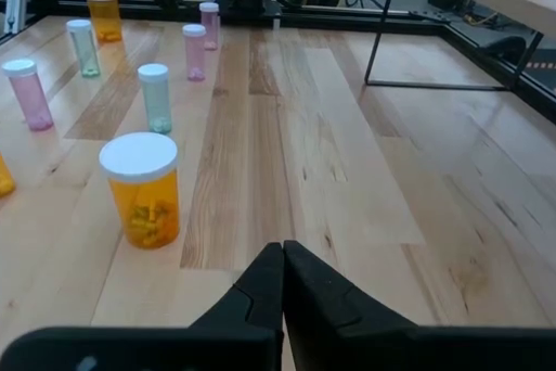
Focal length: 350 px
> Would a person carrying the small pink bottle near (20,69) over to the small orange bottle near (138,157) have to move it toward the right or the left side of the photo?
right
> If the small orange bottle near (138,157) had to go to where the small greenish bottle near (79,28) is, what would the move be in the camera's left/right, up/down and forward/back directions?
left 13.1 centimetres, up 17.1 centimetres and forward 19.7 centimetres
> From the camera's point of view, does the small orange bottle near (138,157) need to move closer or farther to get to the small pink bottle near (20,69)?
farther
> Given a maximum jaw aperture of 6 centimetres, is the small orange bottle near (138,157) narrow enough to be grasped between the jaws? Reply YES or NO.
YES
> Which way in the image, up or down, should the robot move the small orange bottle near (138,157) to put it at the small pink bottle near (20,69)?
up
